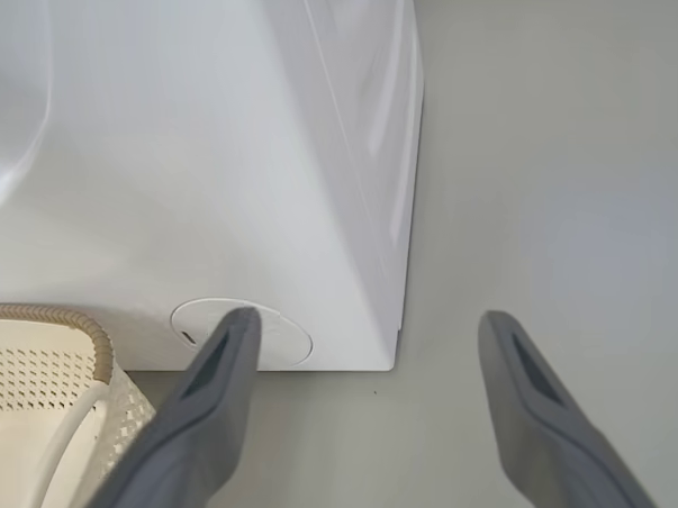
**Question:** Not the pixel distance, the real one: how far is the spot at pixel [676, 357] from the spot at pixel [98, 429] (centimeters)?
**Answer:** 40.4 cm

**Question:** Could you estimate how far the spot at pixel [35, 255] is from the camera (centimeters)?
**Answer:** 36.5 cm

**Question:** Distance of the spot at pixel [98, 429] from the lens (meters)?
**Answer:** 0.341 m

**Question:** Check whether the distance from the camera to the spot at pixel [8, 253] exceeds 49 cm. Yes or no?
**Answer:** no

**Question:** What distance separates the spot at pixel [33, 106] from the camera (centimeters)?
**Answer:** 27.3 cm

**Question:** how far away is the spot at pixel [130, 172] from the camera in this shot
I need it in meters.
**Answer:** 0.287 m

